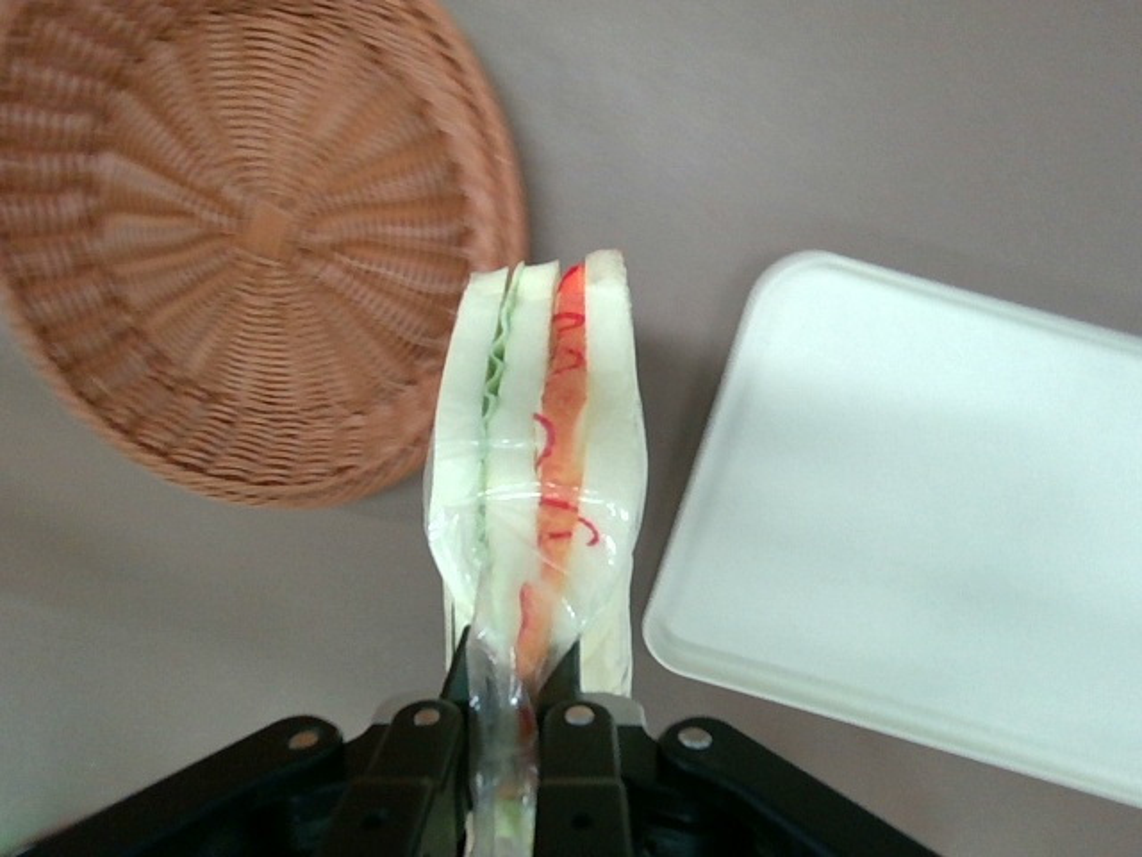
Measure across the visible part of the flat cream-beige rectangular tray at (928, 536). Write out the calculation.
Actual size ≈ 27.5 cm
Edges: (886, 733), (1010, 304)
Size in the image = √((1010 - 886)² + (733 - 304)²) = 447 px
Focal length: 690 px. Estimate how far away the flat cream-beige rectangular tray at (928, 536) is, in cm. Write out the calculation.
Distance from the camera = focal length · actual size / size in the image = 690 · 27.5 / 447 = 42.4 cm
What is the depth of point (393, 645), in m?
0.47
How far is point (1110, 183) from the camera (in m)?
0.34
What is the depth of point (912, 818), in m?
0.47
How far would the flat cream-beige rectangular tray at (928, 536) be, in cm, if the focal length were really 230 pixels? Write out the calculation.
Distance from the camera = focal length · actual size / size in the image = 230 · 27.5 / 447 = 14.1 cm
